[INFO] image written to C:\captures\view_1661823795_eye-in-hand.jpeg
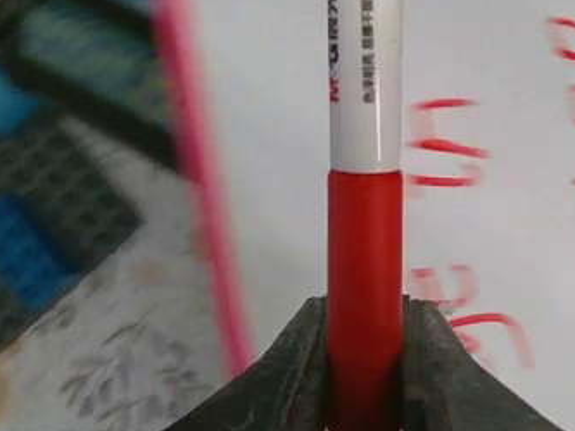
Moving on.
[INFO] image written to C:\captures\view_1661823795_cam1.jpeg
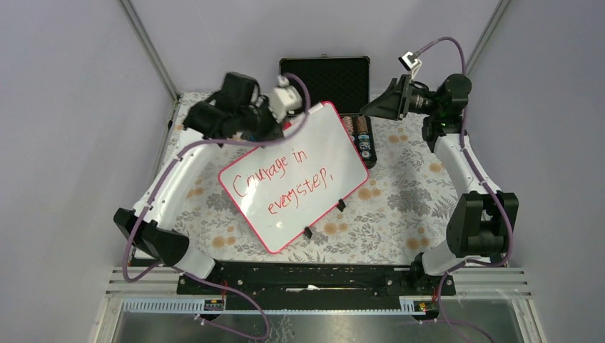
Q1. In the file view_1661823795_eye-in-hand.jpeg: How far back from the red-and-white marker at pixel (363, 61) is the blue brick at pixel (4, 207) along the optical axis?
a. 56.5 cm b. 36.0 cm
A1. b. 36.0 cm

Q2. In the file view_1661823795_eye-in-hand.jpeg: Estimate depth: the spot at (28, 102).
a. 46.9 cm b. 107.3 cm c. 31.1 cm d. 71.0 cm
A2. a. 46.9 cm

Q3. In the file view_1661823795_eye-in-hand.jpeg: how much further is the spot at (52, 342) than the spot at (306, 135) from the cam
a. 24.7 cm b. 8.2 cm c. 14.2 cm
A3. a. 24.7 cm

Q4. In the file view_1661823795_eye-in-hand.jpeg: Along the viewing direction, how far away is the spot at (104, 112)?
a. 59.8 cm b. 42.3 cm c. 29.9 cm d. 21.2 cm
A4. b. 42.3 cm

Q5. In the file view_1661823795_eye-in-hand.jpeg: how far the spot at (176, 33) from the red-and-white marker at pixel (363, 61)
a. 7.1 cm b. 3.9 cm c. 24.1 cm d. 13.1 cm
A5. d. 13.1 cm

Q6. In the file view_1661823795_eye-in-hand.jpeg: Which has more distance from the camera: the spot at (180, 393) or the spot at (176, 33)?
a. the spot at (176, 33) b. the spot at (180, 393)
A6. b. the spot at (180, 393)

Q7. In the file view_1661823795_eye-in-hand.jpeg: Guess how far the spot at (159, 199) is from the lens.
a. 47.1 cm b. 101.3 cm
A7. a. 47.1 cm

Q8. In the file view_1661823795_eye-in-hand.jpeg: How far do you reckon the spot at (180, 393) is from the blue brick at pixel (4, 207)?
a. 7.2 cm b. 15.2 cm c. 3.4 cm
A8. b. 15.2 cm

